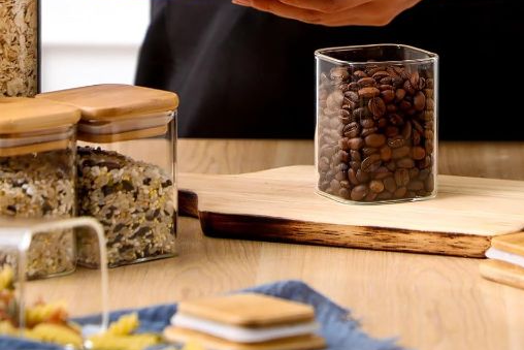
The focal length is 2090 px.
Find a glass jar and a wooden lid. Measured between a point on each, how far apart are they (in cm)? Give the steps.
Glass jar: pixel (125, 170), depth ≈ 114.4 cm
Wooden lid: pixel (113, 100), depth ≈ 115.1 cm
Difference across the image ≈ 3.9 cm
Depth difference = 115.1 - 114.4 = 0.7 cm
Total distance = sqrt(difference across the image^2 + depth difference^2) = sqrt(3.9^2 + 0.7^2) = 4.0 cm
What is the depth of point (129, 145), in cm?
115.1
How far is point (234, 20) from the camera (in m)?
1.503
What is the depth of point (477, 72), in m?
1.498
